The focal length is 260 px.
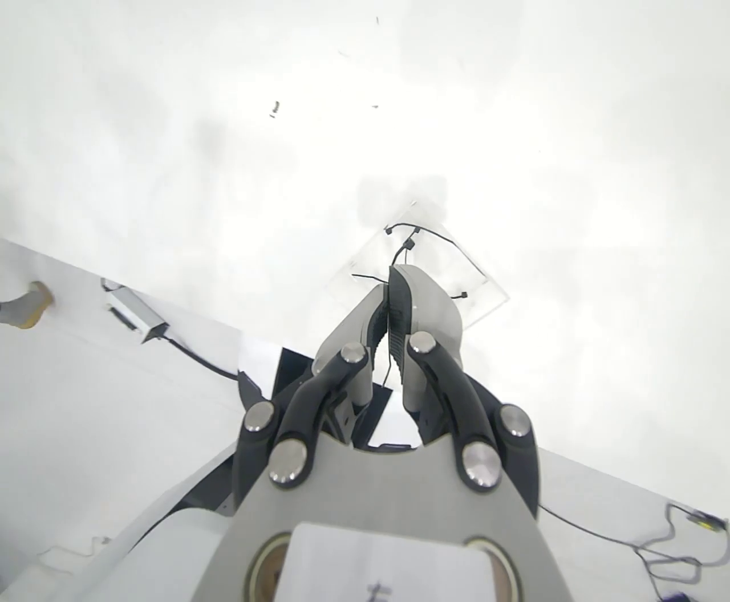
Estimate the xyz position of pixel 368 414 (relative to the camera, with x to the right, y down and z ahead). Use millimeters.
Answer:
(-50, 352, 672)

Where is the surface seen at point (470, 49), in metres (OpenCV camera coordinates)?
(0.052, -0.146, 0.160)

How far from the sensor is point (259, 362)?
709 millimetres

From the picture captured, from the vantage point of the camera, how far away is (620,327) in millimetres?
199

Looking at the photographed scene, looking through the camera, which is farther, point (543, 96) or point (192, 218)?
point (192, 218)

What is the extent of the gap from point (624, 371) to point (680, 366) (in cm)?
3.7

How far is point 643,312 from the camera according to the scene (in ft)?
0.63

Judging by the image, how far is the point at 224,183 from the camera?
222 mm

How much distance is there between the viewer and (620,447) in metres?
0.23

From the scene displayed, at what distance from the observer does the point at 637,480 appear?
24.0 cm

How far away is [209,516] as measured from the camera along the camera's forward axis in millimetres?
287

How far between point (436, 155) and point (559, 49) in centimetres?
8.8

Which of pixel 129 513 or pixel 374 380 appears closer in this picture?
pixel 374 380

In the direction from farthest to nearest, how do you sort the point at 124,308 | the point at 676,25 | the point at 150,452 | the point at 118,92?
the point at 150,452 → the point at 124,308 → the point at 118,92 → the point at 676,25

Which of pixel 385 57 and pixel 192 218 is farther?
pixel 192 218

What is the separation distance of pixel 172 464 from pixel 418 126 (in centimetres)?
228.1

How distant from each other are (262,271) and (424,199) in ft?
0.54

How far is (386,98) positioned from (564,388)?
0.28m

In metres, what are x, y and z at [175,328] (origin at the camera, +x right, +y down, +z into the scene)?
(-0.994, 0.219, 1.194)

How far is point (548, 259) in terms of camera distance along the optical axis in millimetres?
192

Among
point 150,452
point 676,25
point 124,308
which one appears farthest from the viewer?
point 150,452

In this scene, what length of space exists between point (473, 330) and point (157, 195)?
1.039 ft

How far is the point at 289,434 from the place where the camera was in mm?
65
